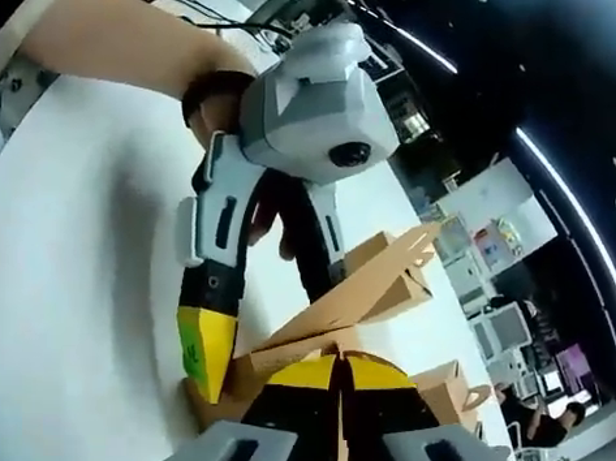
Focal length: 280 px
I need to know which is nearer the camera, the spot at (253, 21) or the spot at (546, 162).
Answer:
The spot at (253, 21) is nearer.
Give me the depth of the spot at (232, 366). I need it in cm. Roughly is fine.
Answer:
The camera is 12 centimeters from the spot at (232, 366).
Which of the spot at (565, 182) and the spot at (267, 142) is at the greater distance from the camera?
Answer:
The farther one is the spot at (565, 182).
